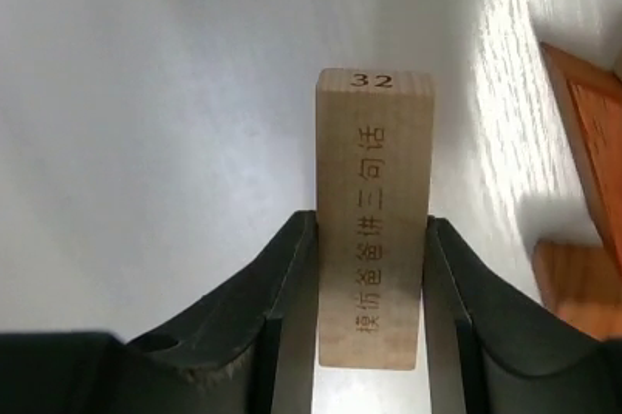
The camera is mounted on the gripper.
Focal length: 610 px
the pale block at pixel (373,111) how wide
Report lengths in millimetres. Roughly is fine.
around 23 millimeters

